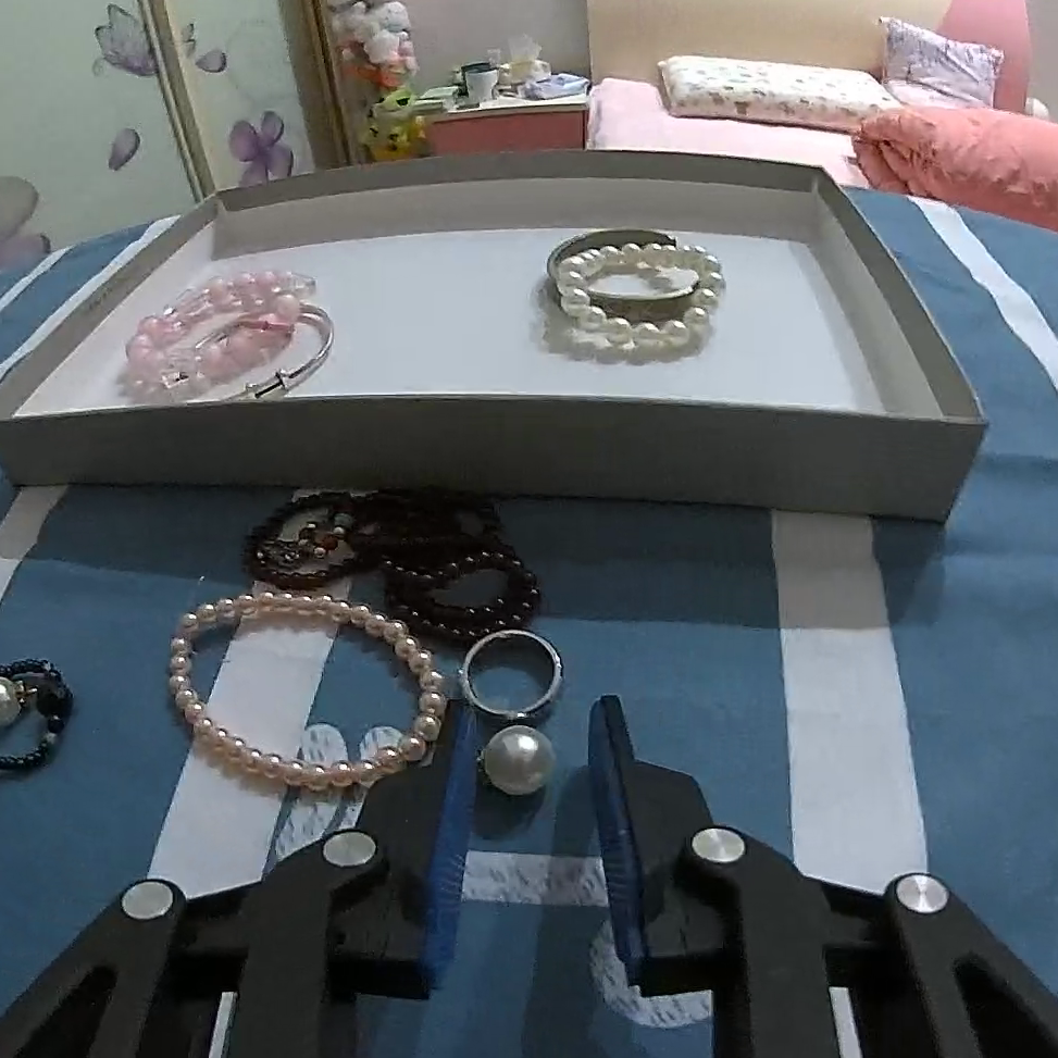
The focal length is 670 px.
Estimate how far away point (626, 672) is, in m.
0.140
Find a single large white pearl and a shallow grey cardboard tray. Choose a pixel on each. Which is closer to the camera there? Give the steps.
Single large white pearl: pixel (517, 760), depth ≈ 11.8 cm
Shallow grey cardboard tray: pixel (493, 472), depth ≈ 16.5 cm
Depths: 11.8 < 16.5
Closer to the camera: single large white pearl
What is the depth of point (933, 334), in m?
0.161
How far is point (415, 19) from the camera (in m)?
1.613
